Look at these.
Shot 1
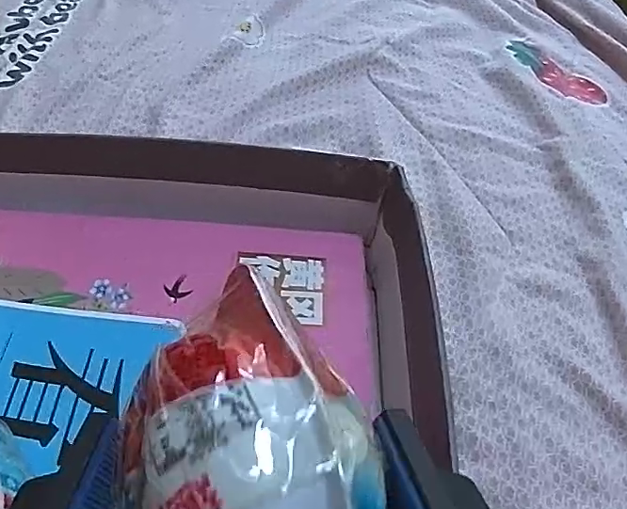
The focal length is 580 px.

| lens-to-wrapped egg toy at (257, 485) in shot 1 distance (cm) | 8 |
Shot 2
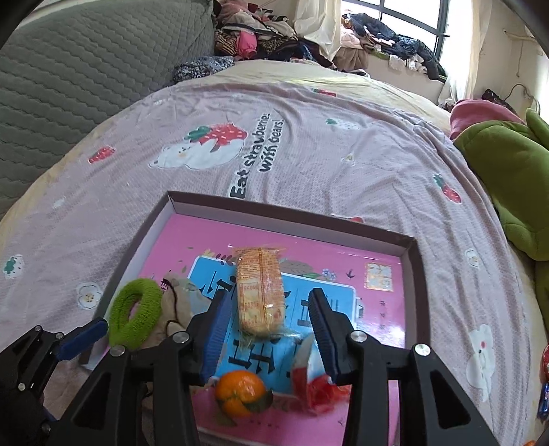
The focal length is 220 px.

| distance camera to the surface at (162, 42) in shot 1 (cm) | 33 |
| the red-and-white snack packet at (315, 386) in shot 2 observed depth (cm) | 11 |
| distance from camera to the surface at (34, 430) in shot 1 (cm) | 14 |
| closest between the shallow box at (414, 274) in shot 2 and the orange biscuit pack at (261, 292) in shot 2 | orange biscuit pack |
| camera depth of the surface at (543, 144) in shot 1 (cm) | 28 |
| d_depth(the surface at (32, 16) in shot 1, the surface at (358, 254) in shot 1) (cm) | 14 |
